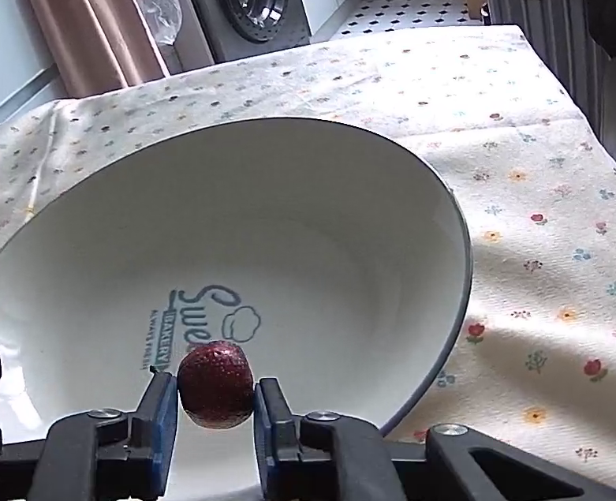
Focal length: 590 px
What's the 3D distance the small dark red plum-like fruit seen at (215,384) to the spot at pixel (162,428)? A rough figure will do.
Answer:
0.03 m
What's farther from the viewpoint: the small dark red plum-like fruit seen at (215,384) or the spot at pixel (12,33)?
Answer:
The spot at pixel (12,33)
If I'm looking through this camera, how far away is the spot at pixel (162,428)? A rough figure will do.
Answer:
0.10 m
The spot at pixel (229,309): more than 0.5 m from the lens or not?
Answer:
No
